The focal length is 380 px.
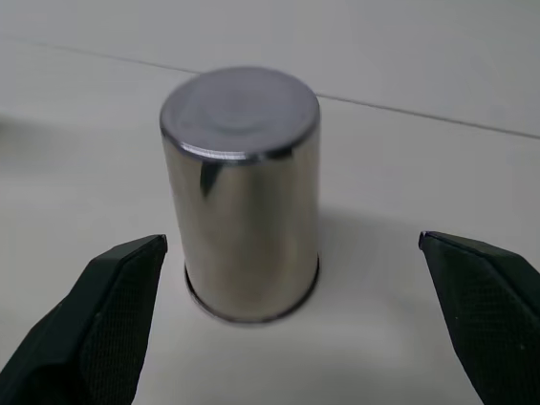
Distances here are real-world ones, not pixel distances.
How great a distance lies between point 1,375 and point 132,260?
29 mm

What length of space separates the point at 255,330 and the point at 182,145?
7.9 centimetres

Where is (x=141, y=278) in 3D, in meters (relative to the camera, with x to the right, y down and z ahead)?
(-0.028, 0.017, 0.081)

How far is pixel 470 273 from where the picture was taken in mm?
80

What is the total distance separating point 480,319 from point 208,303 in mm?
102

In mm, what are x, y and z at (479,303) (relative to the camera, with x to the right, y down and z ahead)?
(42, 21, 77)

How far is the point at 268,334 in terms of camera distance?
0.146m

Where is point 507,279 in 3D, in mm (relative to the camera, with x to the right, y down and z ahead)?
(44, 14, 70)

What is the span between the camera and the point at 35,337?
0.059 meters

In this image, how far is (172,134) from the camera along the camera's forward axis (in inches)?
4.48

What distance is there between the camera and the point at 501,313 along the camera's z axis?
7.0 cm

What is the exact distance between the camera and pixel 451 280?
8.8 cm

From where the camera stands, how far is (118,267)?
0.072m

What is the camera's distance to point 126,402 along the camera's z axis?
0.070m

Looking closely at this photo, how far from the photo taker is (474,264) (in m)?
0.079
